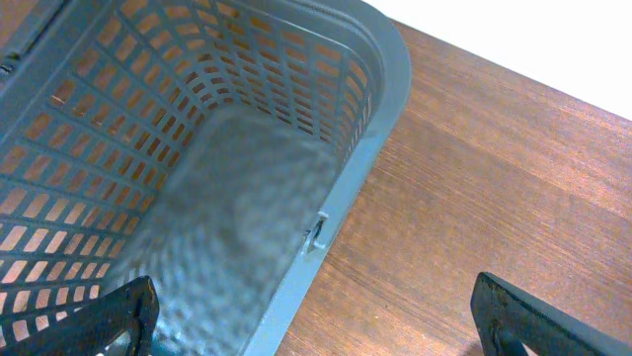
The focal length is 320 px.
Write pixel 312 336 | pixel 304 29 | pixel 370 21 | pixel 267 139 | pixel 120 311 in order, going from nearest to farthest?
pixel 120 311
pixel 370 21
pixel 304 29
pixel 312 336
pixel 267 139

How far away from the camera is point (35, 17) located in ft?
0.791

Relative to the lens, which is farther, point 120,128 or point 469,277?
point 469,277

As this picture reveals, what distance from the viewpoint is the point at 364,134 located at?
20.8 centimetres

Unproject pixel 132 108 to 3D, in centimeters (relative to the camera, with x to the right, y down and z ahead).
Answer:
(-21.6, -8.3, 37.3)

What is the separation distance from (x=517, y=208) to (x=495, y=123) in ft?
0.444

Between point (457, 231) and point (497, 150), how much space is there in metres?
0.142

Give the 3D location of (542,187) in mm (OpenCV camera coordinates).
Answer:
(331, 12, 468)

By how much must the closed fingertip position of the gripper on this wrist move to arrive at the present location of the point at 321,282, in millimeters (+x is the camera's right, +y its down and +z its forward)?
(7, 114, 365)

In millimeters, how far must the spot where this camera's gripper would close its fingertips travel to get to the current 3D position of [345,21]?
210

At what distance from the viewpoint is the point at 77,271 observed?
15.78 inches

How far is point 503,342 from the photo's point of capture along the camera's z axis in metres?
0.081

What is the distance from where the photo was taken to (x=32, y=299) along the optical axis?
331mm

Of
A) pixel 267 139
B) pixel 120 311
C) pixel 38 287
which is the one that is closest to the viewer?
pixel 120 311

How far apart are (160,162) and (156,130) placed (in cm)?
6.0

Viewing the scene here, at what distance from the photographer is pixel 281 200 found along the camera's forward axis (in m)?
0.464

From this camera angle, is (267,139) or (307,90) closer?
(307,90)

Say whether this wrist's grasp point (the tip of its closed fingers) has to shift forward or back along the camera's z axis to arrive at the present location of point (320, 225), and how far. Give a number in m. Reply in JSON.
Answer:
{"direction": "forward", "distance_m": 0.104}

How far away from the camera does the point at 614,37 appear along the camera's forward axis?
0.403 meters

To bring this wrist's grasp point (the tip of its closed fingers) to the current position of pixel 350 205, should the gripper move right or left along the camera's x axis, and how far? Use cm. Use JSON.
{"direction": "right", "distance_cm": 2.1}

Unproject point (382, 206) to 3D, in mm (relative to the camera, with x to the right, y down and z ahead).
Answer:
(98, 41, 482)

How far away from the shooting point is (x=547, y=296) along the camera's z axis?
1.410ft

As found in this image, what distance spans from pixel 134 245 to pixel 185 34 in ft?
0.988

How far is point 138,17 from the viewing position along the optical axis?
296mm

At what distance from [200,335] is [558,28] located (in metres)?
0.636

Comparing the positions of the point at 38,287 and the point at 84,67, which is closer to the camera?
the point at 84,67

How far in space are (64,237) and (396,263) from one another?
0.414 metres
